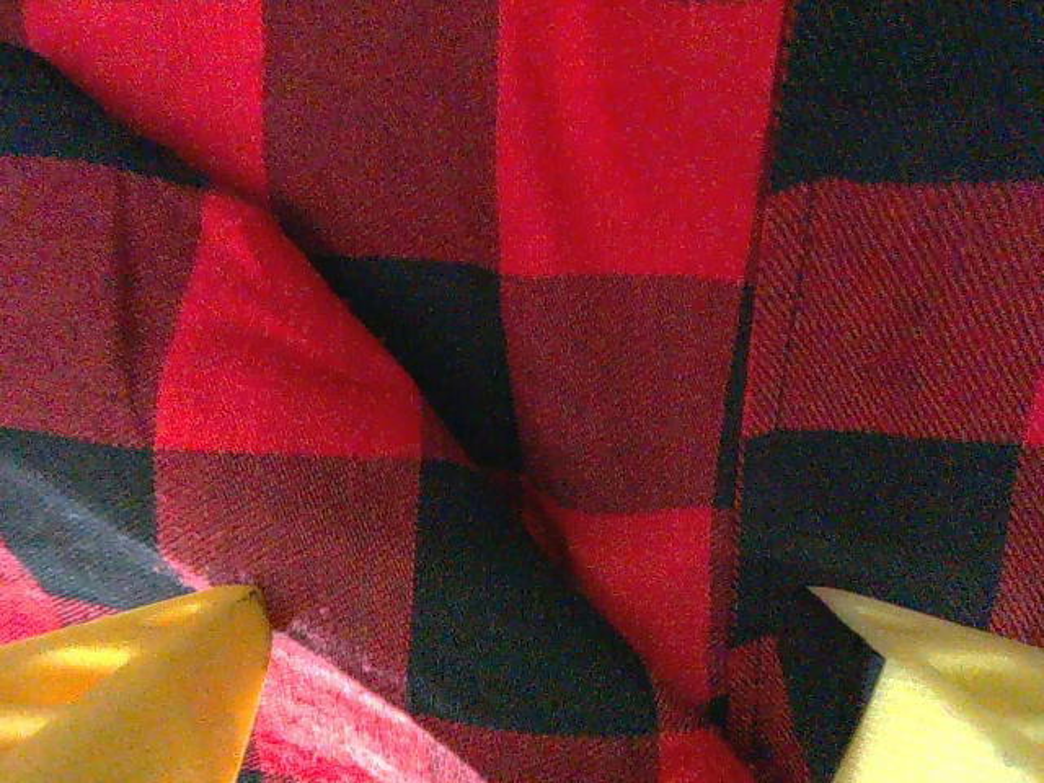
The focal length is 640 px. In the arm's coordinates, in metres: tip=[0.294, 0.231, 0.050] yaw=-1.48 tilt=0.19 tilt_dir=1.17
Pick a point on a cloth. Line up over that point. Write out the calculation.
Cloth: at (534, 338)
Spot straight below the gripper: (528, 620)
Gap right in the image ≈ -0.003 m
Gap up in the image ≈ 0.036 m
Image right, in the arm's axes = (cos(yaw), sin(yaw)) = (cos(-1.48), sin(-1.48)) = (0.091, -0.996)
Image up, in the arm's axes = (-sin(yaw), cos(yaw)) = (0.996, 0.091)
Move = gap right × image right + gap up × image up = -0.003 × (0.091, -0.996) + 0.036 × (0.996, 0.091) = (0.036, 0.006) m
New position = tip + move = (0.294, 0.231) + (0.036, 0.006) = (0.330, 0.237) m
Distance to move = √(0.036² + 0.006²) = 0.036 m
Lined up before the move (within 0.02 m)? 0.036 ≥ 0.02, so no
